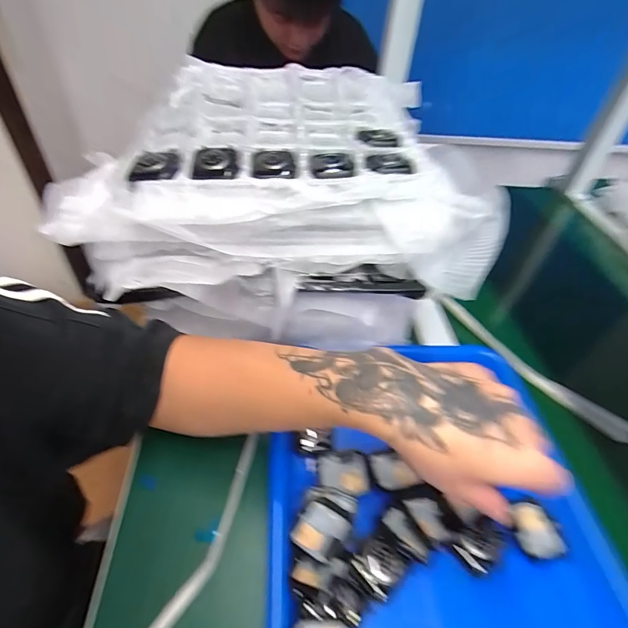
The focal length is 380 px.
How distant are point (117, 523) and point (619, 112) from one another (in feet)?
2.97

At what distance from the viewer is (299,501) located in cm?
30.2

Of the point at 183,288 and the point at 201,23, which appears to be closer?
the point at 183,288

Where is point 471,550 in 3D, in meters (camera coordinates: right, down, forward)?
(0.119, 0.179, 0.286)

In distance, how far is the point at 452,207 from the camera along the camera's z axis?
0.31 m

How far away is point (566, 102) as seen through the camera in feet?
3.93

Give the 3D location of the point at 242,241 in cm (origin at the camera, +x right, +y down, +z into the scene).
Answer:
(-6.0, -6.0, 31.3)

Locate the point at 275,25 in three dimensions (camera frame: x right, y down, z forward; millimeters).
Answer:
(-86, -655, 857)

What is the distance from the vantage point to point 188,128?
37.2 cm

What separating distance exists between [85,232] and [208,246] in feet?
0.32

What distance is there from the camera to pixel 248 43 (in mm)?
1003

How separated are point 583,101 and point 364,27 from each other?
0.73 m

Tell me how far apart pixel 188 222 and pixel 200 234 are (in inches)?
0.61

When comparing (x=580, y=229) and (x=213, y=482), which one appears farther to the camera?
(x=580, y=229)

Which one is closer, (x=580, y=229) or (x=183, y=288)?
(x=183, y=288)

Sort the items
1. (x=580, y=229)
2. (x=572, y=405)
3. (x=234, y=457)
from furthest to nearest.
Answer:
(x=580, y=229), (x=572, y=405), (x=234, y=457)

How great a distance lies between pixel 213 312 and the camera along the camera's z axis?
341 millimetres

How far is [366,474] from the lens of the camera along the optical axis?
0.33 metres

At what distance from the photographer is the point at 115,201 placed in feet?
0.98

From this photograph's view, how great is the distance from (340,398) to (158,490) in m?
0.21

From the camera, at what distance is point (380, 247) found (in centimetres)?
31.5

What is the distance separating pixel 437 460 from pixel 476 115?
129.4 cm

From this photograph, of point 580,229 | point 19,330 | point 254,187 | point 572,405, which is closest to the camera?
point 19,330
